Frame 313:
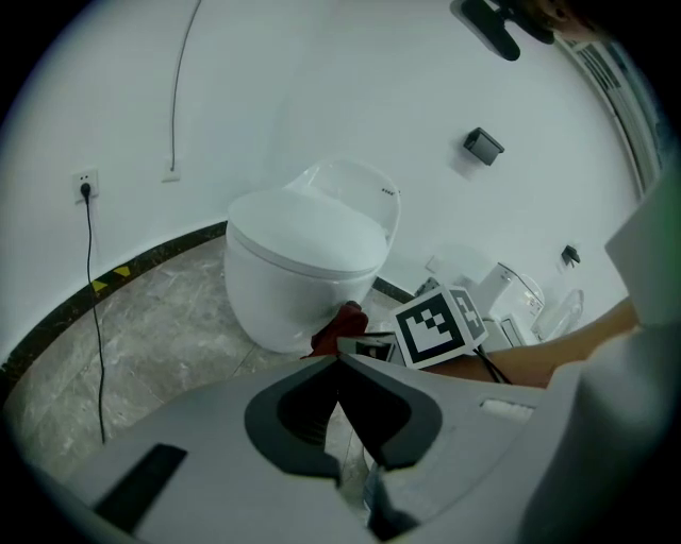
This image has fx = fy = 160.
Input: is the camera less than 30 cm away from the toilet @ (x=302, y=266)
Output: yes
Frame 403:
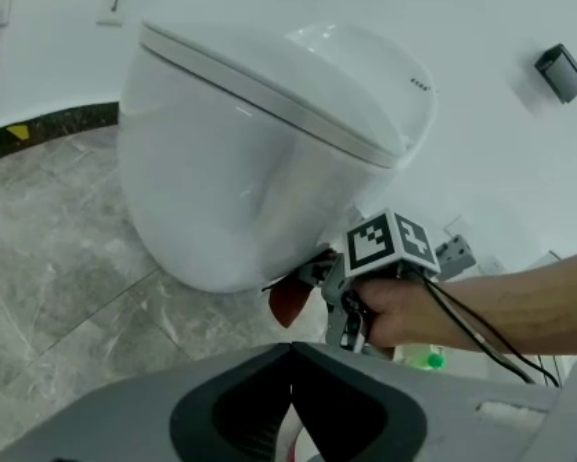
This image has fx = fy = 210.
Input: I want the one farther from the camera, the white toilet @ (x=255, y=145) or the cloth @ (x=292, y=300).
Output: the cloth
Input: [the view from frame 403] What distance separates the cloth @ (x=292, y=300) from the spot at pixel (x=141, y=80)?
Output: approx. 33.4 cm
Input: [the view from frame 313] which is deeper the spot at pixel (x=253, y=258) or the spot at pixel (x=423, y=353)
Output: the spot at pixel (x=253, y=258)
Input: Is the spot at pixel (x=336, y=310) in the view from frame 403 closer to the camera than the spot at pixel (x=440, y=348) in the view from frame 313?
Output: no
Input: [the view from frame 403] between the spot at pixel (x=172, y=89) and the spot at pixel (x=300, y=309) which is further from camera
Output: the spot at pixel (x=300, y=309)
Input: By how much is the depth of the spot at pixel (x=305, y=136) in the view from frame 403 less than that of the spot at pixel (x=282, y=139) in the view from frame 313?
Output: 63.5 cm
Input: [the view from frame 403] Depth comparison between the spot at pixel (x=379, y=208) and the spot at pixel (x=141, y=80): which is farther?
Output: the spot at pixel (x=379, y=208)
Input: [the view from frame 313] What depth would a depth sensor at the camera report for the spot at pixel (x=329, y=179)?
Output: approx. 57.0 cm
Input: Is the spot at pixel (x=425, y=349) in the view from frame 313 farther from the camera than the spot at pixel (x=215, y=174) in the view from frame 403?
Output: no
